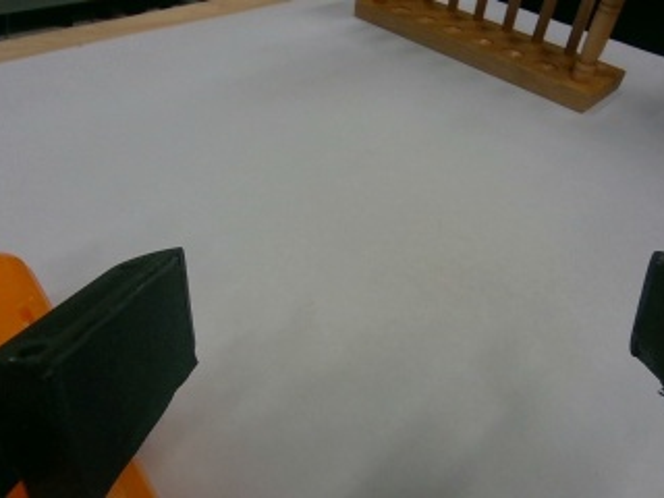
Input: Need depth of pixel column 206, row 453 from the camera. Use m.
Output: 0.150 m
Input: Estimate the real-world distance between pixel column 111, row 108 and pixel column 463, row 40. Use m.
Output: 0.274 m
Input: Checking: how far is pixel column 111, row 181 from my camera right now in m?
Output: 0.248 m
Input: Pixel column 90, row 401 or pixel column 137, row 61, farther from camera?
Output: pixel column 137, row 61
